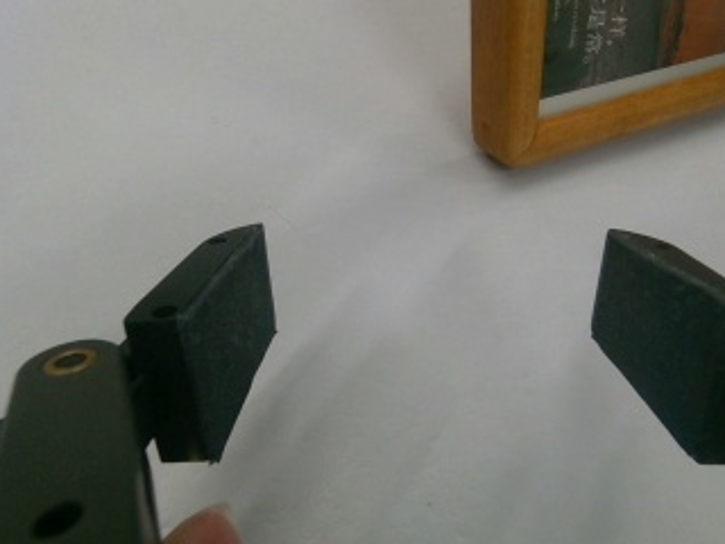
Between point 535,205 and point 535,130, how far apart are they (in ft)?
0.081

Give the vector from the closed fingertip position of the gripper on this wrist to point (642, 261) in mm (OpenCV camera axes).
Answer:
(39, 3, -18)

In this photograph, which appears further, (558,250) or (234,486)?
(558,250)

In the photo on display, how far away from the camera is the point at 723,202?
16.6 centimetres

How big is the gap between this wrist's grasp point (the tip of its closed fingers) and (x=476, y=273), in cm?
4.6

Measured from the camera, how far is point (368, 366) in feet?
0.430

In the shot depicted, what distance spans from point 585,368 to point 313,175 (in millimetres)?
102

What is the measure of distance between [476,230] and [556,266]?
0.089 ft

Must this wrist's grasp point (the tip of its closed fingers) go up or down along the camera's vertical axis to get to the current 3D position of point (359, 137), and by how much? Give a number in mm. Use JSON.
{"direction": "up", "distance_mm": 43}

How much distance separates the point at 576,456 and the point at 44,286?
148 millimetres

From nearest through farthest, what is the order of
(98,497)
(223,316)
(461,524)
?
(98,497)
(223,316)
(461,524)

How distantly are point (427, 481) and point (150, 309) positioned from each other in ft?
0.258

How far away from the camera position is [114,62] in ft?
0.610

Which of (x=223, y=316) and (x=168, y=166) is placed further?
(x=168, y=166)

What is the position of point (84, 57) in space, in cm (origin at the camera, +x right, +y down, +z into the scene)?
(-10.1, -7.8, 18.6)

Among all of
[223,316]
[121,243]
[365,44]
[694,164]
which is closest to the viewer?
[223,316]

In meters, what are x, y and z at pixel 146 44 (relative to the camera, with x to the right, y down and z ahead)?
(-0.081, -0.086, 0.192)

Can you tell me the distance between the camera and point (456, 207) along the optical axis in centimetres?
15.9

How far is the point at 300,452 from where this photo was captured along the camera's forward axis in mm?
120

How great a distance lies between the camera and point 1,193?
0.155m

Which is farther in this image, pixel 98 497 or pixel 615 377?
pixel 615 377

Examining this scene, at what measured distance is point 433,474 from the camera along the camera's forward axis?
0.118 metres

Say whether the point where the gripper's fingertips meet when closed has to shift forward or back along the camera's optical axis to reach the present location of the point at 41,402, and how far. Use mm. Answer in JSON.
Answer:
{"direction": "back", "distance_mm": 45}

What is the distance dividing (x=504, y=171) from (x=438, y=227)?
0.036 meters

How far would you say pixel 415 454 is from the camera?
0.393 ft

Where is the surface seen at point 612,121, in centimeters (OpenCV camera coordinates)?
(8.5, -5.1, 16.0)

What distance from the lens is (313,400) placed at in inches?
4.96
